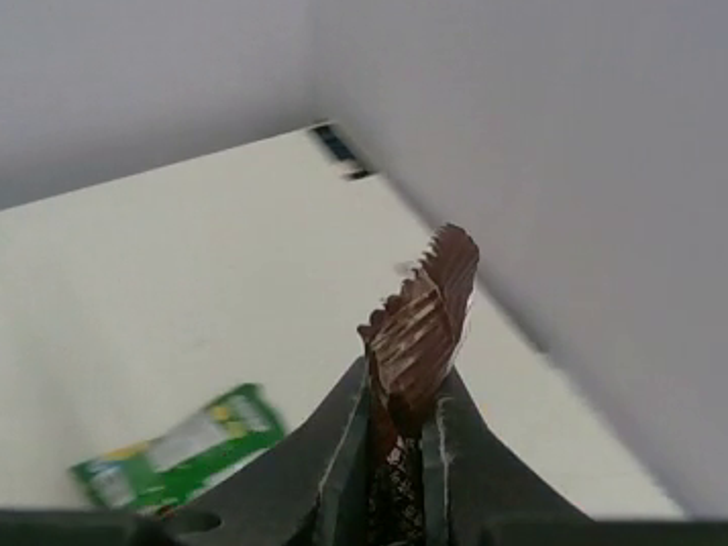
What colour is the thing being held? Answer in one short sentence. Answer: It is brown.
which of the spot at (221, 9) and the dark bar at (414, 329) does the camera see from farther away Answer: Between the spot at (221, 9) and the dark bar at (414, 329), the greater distance from the camera belongs to the spot at (221, 9).
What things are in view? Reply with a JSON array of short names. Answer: ["gripper", "brown wrapper", "green packet", "small dark object", "white surface", "grey walls"]
Tell me which of the spot at (394, 544) and the spot at (321, 375) sits nearer to the lens. Answer: Looking at the spot at (394, 544) and the spot at (321, 375), the camera sits closer to the spot at (394, 544).
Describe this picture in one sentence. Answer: A dark gripper holds a brown wrapper with a jagged edge above a white surface, where a green packet lies to the left and a small dark object sits in the far corner.
